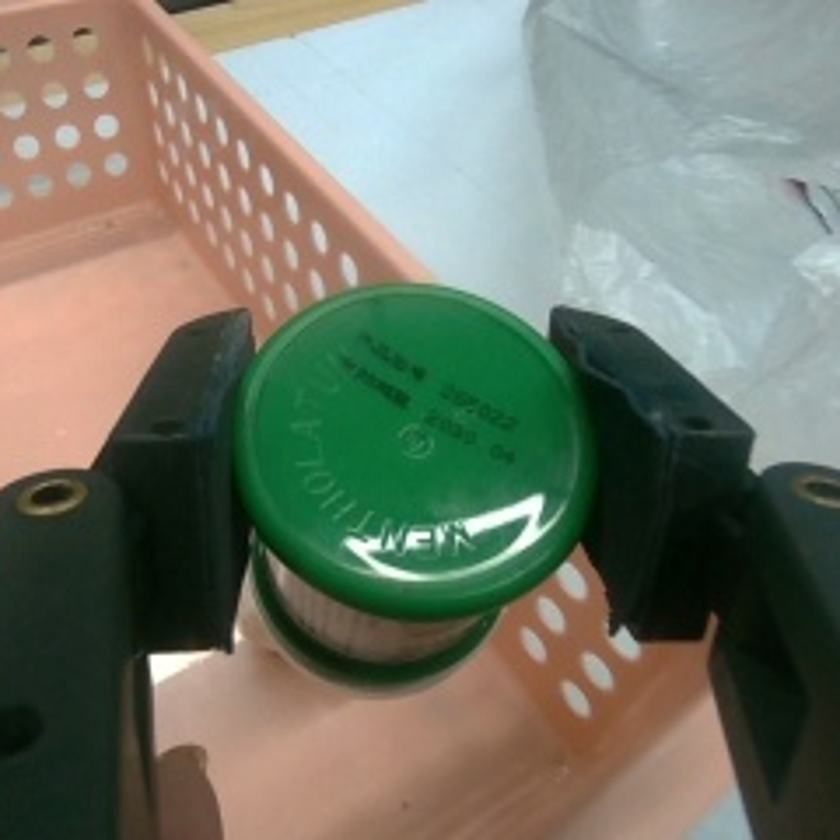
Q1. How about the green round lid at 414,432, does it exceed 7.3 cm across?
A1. no

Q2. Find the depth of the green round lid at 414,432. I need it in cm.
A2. 7.4

